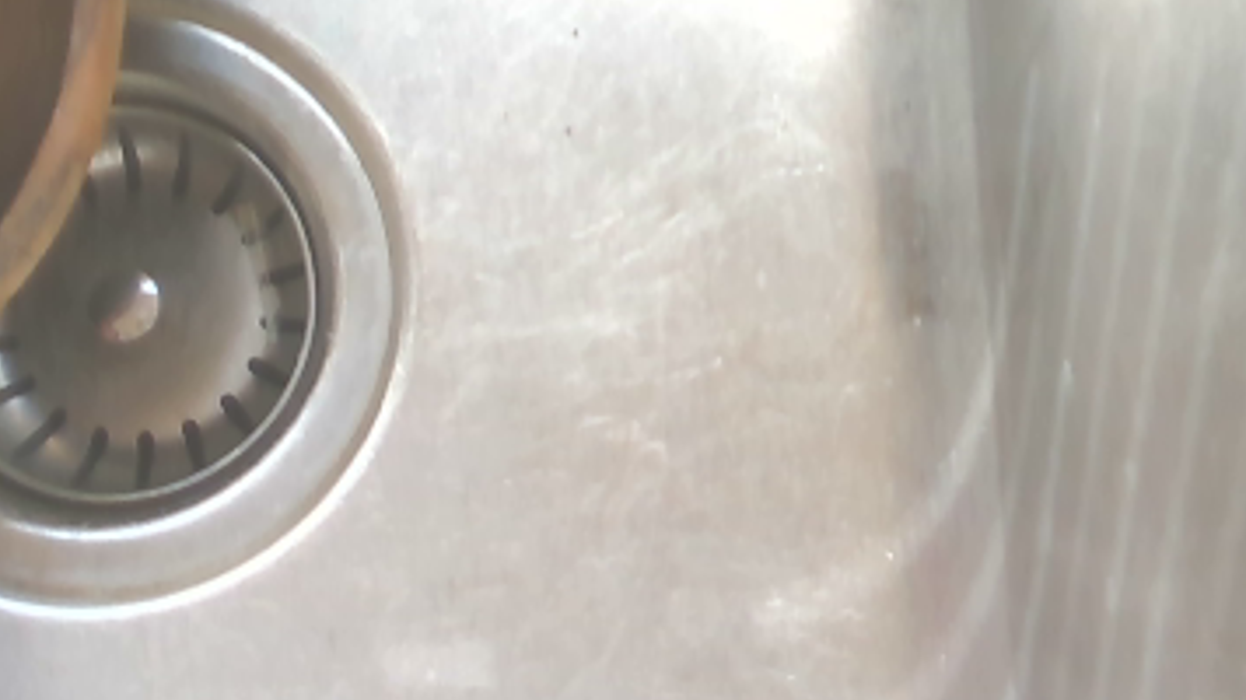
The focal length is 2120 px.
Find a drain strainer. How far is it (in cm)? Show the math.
Position in the image: (138, 372)
Edge pixels: (47, 489), (268, 170)
Apparent span = sqrt((268 - 47)^2 + (489 - 170)^2) = 388 px
Actual span ≈ 7.3 cm
Depth = focal length * actual span / apparent span = 2120 * 7.3 / 388 = 39.9 cm
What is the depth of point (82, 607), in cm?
39.1
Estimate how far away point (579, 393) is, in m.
0.390
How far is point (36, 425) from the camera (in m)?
0.401
